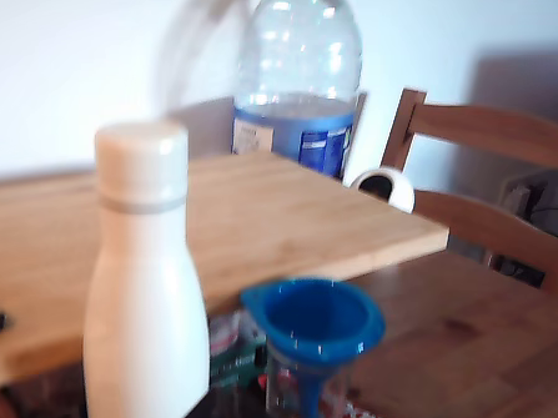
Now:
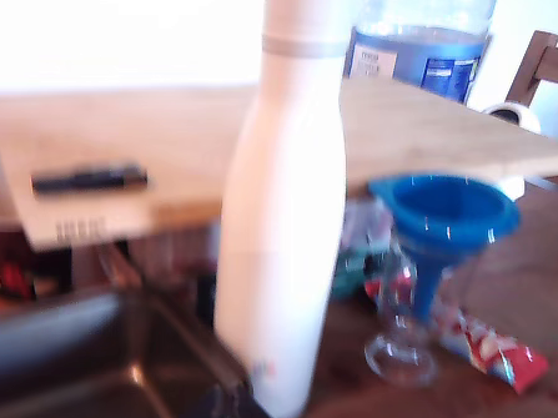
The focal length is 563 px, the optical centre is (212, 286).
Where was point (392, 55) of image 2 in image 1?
[269, 130]
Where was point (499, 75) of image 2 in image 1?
[375, 132]
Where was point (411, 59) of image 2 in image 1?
[287, 134]
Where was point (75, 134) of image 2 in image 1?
out of view
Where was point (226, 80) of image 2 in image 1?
hidden
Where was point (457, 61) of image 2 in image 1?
[330, 133]
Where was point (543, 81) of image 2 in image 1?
[416, 135]
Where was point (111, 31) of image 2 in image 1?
out of view
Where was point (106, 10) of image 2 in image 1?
out of view
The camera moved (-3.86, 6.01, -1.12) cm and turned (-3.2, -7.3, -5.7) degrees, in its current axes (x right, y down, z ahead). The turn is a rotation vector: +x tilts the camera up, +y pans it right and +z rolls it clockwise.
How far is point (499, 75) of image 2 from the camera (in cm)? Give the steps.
In image 1: (375, 132)
Lens distortion: small
Without the rotation = (375, 132) rotated by (3.2, 7.3, 5.7) degrees = (477, 111)
Parallax in y = 111 - 75 = 36 px
Pixels from centre = 111 - 286 = -175 px
Depth = (focal length * move down - pixels from centre * move ahead) / parallax = (563 * 6.01 - (-175) * (-1.12)) / 36 = (3383.63 - 196) / 36 = 3187.63 / 36 = 88.5 cm
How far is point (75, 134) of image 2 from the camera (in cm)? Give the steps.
In image 1: out of view, so can't triangulate
Depth ~ 45.6 cm
